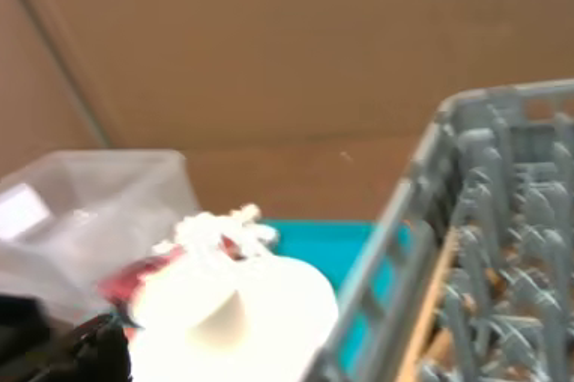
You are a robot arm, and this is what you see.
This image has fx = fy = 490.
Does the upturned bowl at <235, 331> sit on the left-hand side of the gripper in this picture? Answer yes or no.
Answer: yes
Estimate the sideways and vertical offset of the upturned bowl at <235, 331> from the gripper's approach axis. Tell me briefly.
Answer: You'd move 9.2 centimetres left and 19.0 centimetres down.
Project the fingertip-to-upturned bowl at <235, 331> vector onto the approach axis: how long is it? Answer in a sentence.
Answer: The approach-axis offset between the TCP and the upturned bowl at <235, 331> is 20.2 centimetres.
